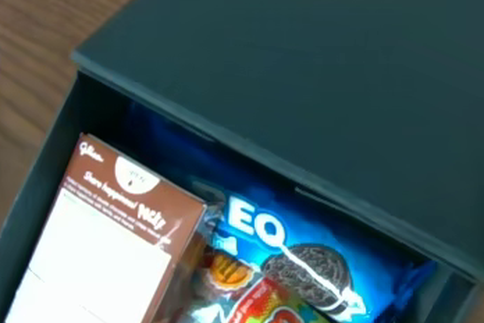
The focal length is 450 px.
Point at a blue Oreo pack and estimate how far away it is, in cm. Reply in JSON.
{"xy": [355, 276], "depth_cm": 20.3}
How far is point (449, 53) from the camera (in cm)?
20.4
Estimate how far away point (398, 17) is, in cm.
21.4
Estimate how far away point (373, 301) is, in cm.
20.2
